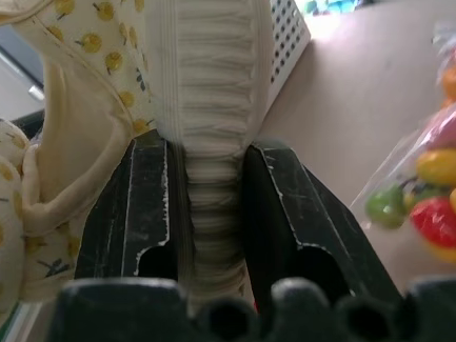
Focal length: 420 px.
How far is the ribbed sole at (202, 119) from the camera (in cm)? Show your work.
Physical size ~ 2.2 cm
Opposite edges: (157, 122), (262, 116)
Apparent size = sqrt((262 - 157)**2 + (122 - 116)**2) = 105 px
Depth = focal length * physical size / apparent size = 420 * 2.2 / 105 = 8.8 cm
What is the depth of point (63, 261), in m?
0.124
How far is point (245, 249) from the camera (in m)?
0.086
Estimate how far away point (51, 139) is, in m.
0.138
